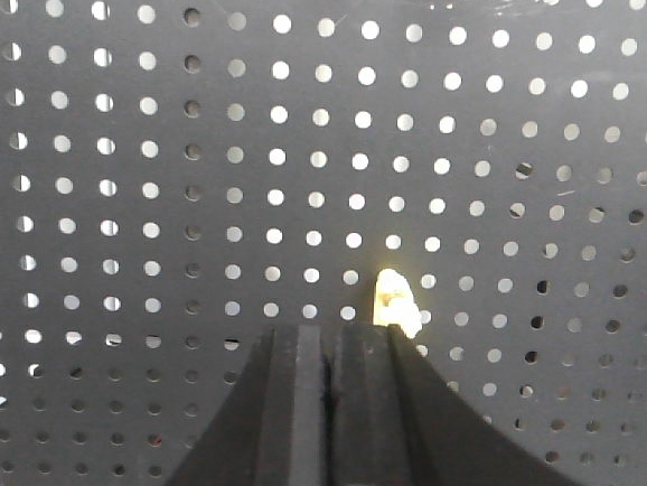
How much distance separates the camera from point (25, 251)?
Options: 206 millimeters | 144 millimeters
206 millimeters
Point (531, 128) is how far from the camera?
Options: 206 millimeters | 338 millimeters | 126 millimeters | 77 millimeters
206 millimeters
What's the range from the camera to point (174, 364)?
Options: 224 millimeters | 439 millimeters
224 millimeters
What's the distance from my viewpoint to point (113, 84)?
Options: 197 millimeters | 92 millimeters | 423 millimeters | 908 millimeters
197 millimeters
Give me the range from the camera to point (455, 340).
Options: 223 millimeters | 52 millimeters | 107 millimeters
223 millimeters
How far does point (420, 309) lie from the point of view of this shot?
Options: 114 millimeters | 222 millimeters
222 millimeters
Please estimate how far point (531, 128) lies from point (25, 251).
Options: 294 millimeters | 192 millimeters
192 millimeters
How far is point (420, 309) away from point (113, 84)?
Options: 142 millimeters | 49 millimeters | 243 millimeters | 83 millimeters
142 millimeters
